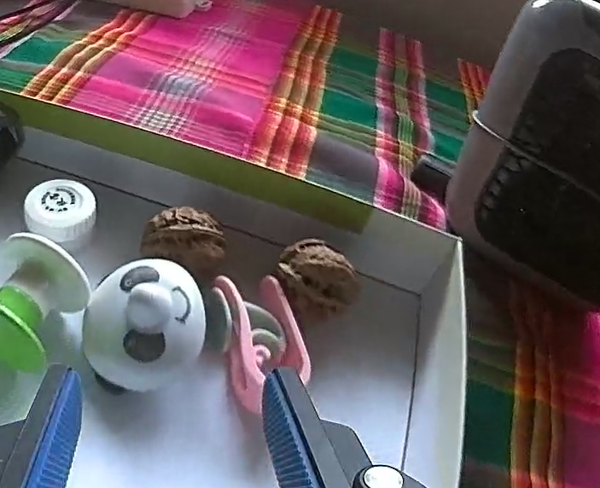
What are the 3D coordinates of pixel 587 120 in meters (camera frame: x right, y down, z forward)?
(0.121, -0.049, 0.189)

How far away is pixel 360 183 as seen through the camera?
0.856 ft

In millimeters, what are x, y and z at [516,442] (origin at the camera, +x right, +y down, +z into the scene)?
(89, 75, 184)

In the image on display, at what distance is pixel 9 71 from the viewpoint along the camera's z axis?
0.256 metres

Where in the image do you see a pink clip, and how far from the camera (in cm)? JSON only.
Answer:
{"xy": [260, 338], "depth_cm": 16.8}

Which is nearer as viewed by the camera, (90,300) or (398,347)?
(90,300)

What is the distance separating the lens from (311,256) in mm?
178

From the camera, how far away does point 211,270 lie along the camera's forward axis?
0.179 m

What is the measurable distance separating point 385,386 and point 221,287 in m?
0.069

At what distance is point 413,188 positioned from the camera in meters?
0.269

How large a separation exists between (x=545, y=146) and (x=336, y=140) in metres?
0.116

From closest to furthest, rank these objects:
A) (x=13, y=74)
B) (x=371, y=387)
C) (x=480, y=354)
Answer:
(x=371, y=387)
(x=480, y=354)
(x=13, y=74)

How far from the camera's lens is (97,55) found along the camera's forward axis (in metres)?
0.282

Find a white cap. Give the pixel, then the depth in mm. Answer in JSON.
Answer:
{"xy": [60, 210], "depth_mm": 171}

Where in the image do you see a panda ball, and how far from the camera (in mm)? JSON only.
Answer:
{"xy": [145, 325], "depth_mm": 149}

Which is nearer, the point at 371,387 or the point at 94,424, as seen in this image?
the point at 94,424

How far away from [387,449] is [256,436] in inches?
1.79

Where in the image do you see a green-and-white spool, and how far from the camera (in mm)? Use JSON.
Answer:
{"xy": [21, 304], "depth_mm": 137}

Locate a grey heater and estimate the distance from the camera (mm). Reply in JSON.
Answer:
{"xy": [589, 154], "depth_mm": 195}

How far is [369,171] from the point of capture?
0.267 meters

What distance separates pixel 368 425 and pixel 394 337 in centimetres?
4.0

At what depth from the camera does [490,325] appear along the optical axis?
222 millimetres
